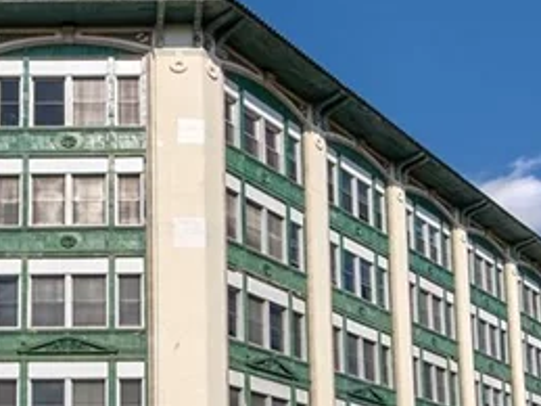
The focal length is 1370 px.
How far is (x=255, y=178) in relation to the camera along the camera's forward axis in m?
44.1

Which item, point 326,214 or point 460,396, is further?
point 460,396

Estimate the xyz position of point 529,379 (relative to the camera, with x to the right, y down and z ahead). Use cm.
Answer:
(1216, 836, 6722)

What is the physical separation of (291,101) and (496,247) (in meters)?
21.7

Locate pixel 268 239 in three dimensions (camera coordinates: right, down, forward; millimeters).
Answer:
(-81, 1179, 44608)

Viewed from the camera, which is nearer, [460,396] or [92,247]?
[92,247]

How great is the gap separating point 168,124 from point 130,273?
4642 mm

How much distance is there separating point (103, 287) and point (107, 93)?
19.7 feet

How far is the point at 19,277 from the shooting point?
3949 cm

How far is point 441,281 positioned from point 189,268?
20.9 metres

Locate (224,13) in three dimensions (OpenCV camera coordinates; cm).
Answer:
(-139, -574, 4168)

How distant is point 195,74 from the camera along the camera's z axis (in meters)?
41.6

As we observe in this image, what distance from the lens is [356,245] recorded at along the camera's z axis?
50.8 meters

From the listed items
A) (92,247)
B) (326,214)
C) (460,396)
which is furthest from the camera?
(460,396)

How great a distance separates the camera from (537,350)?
6958 centimetres

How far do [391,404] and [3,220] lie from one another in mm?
18275

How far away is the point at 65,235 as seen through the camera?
131 feet

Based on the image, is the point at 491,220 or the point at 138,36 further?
the point at 491,220

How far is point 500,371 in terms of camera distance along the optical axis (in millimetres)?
63578

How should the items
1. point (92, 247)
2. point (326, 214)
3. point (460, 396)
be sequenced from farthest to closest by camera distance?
point (460, 396)
point (326, 214)
point (92, 247)

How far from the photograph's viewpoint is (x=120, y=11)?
41208 millimetres

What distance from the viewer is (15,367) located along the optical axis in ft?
128

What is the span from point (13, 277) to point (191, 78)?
808 centimetres
